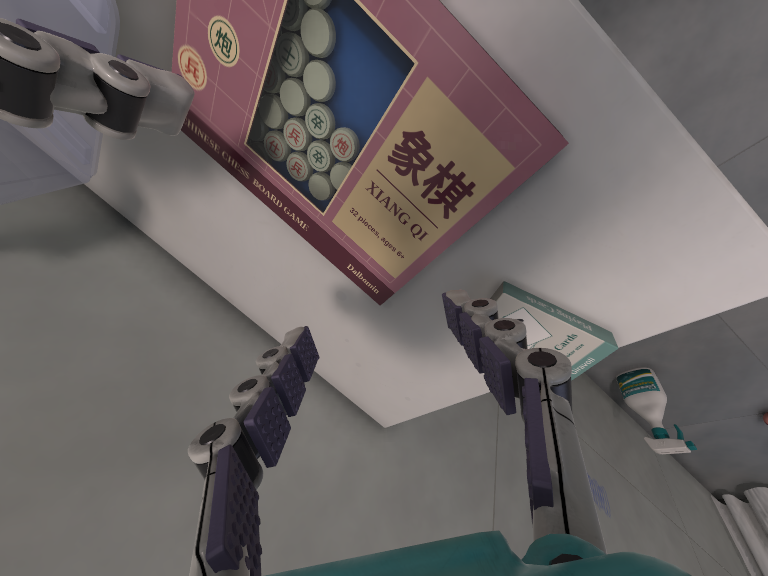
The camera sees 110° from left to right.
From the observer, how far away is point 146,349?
304mm

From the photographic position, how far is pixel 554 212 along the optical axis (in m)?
0.18

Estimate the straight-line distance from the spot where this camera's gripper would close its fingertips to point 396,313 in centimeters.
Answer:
13.2

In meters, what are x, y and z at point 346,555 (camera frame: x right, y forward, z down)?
(-0.043, 0.309, 0.304)

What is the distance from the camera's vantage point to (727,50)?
0.51 metres

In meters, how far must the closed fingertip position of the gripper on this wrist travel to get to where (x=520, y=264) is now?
0.13

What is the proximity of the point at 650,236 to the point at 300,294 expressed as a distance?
30.3 cm

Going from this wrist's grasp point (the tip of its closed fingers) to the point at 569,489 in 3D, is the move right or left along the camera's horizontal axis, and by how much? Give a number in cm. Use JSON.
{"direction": "right", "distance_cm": 3.9}

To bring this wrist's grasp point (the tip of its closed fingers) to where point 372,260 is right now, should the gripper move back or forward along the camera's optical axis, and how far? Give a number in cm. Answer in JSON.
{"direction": "forward", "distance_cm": 7.0}

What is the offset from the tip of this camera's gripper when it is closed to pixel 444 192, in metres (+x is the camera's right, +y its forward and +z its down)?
(0.040, 0.022, -0.086)

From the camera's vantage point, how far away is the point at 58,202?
33.0cm

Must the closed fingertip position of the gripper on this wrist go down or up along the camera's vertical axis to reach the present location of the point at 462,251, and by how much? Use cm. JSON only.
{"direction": "up", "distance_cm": 5.6}

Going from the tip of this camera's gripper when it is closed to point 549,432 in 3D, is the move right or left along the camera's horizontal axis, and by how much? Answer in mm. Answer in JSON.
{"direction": "right", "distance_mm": 40}

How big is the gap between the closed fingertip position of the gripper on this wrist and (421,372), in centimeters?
18.7

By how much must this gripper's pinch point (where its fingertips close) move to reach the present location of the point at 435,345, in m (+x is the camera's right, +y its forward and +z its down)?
(0.056, 0.135, 0.033)

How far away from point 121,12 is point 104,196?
23.3 centimetres

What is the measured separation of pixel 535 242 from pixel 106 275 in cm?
45.1

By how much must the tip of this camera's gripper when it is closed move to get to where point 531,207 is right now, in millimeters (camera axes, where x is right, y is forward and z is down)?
(101, 34, -81)

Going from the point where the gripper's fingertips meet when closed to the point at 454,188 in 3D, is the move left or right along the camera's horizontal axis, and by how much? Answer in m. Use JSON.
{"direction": "right", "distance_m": 0.046}

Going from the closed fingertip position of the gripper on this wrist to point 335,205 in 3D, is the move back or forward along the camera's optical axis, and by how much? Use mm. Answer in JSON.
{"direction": "forward", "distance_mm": 55}
